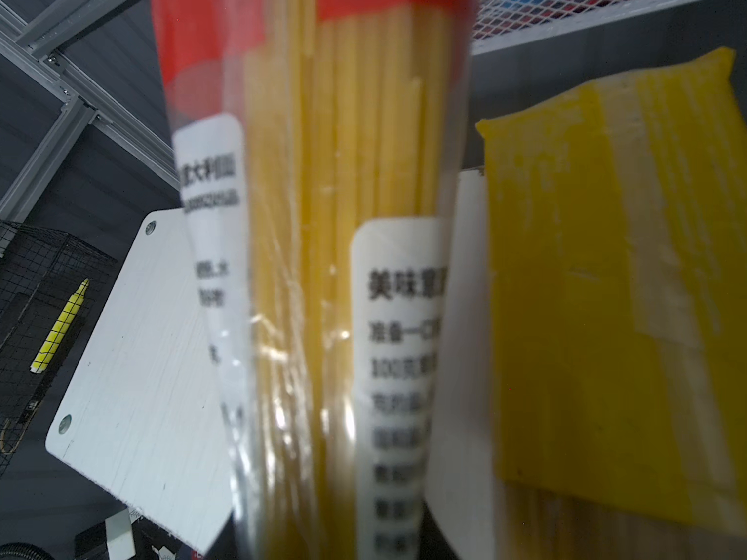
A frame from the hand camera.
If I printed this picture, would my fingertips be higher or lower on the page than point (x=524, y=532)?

Higher

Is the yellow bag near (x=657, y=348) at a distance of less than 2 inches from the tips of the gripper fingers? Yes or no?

No

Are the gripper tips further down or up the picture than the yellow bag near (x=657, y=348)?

Down

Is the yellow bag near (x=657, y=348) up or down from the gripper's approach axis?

Up

